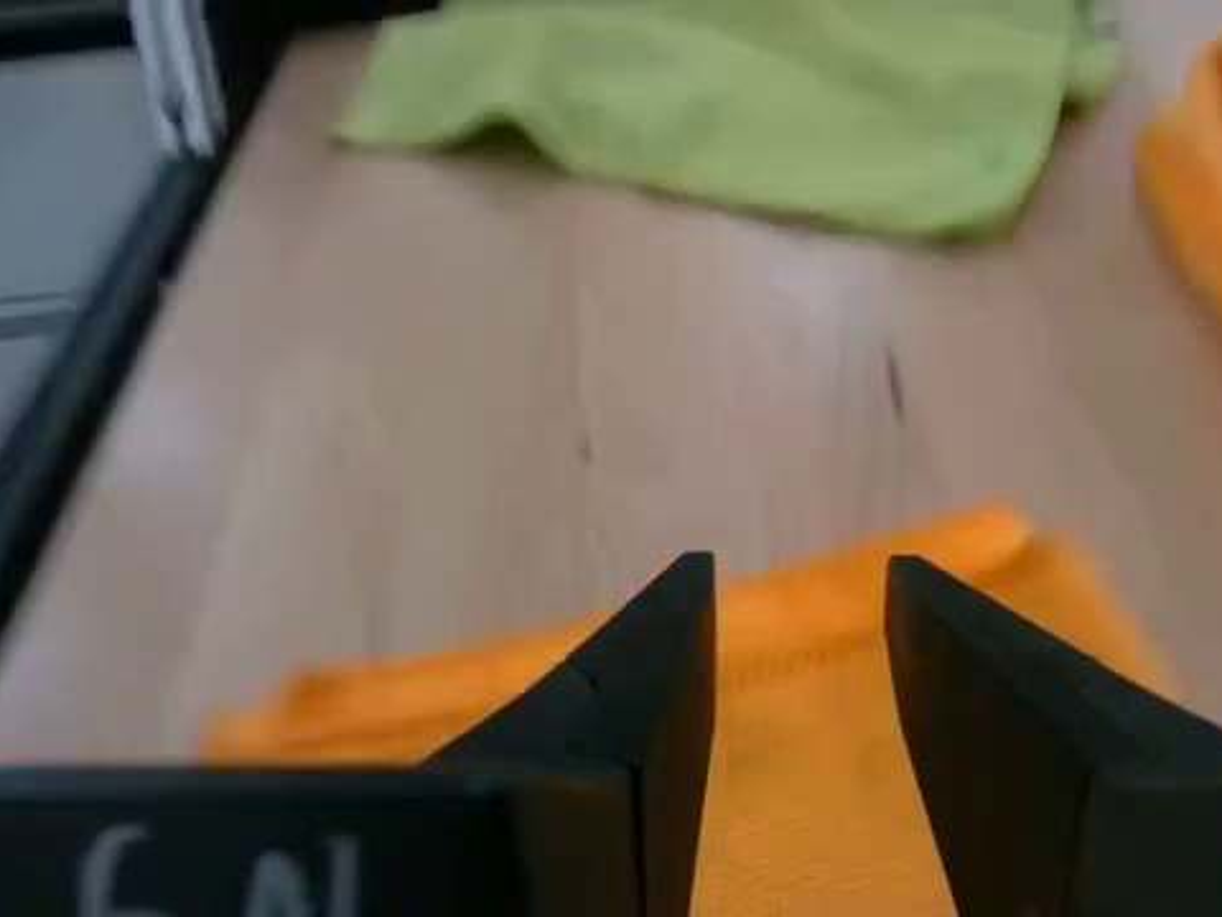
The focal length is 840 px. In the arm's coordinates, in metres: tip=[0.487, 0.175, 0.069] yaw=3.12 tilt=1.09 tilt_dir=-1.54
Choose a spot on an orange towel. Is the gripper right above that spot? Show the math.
Orange towel: pixel (815, 836)
Spot straight below the gripper: (809, 802)
Error right in the image ≈ 0.001 m
Error up in the image ≈ -0.006 m
Image right, in the arm's axes = (cos(yaw), sin(yaw)) = (cos(3.12), sin(3.12)) = (-1.000, 0.022)
Image up, in the arm's axes = (-sin(yaw), cos(yaw)) = (-0.022, -1.000)
Move = error right * image right + error up * image up = 0.001 * (-1.000, 0.022) + (-0.006) * (-0.022, -1.000) = (-0.001, 0.006) m
New position = tip + move = (0.487, 0.175) + (-0.001, 0.006) = (0.486, 0.181) m
Distance to move = sqrt((-0.001)^2 + 0.006^2) = 0.006 m
Lined up (within 0.02 m)? 0.006 < 0.02, so yes
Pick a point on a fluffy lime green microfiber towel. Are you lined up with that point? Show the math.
Fluffy lime green microfiber towel: pixel (861, 113)
Spot straight below the gripper: (809, 802)
Error right in the image ≈ 0.037 m
Error up in the image ≈ 0.259 m
Image right, in the arm's axes = (cos(yaw), sin(yaw)) = (cos(3.12), sin(3.12)) = (-1.000, 0.022)
Image up, in the arm's axes = (-sin(yaw), cos(yaw)) = (-0.022, -1.000)
Move = error right * image right + error up * image up = 0.037 * (-1.000, 0.022) + 0.259 * (-0.022, -1.000) = (-0.043, -0.258) m
New position = tip + move = (0.487, 0.175) + (-0.043, -0.258) = (0.444, -0.083) m
Distance to move = sqrt((-0.043)^2 + (-0.258)^2) = 0.262 m
Lined up (within 0.02 m)? 0.262 >= 0.02, so no
